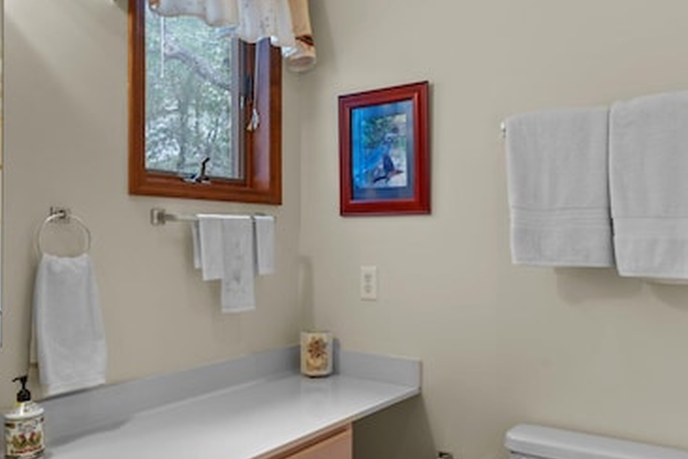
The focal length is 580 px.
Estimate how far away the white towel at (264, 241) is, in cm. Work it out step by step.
Edges: (263, 215), (266, 275)
Physical size ≈ 20.5 cm
Size in pixels = √((266 − 263)² + (275 − 215)²) = 60 px
Depth = focal length × physical size ÷ size in pixels = 580 × 20.5 ÷ 60 = 198.2 cm
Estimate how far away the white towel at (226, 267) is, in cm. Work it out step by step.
Edges: (223, 215), (227, 313)
Physical size ≈ 31.9 cm
Size in pixels = √((227 − 223)² + (313 − 215)²) = 98 px
Depth = focal length × physical size ÷ size in pixels = 580 × 31.9 ÷ 98 = 188.8 cm
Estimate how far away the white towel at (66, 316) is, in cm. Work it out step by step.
Edges: (59, 255), (74, 391)
Physical size ≈ 35.0 cm
Size in pixels = √((74 − 59)² + (391 − 255)²) = 137 px
Depth = focal length × physical size ÷ size in pixels = 580 × 35.0 ÷ 137 = 148.2 cm
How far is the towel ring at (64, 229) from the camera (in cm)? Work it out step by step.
Edges: (37, 233), (90, 233)
Physical size ≈ 14.0 cm
Size in pixels = 90 − 37 = 53 px
Depth = focal length × physical size ÷ size in pixels = 580 × 14.0 ÷ 53 = 153.2 cm
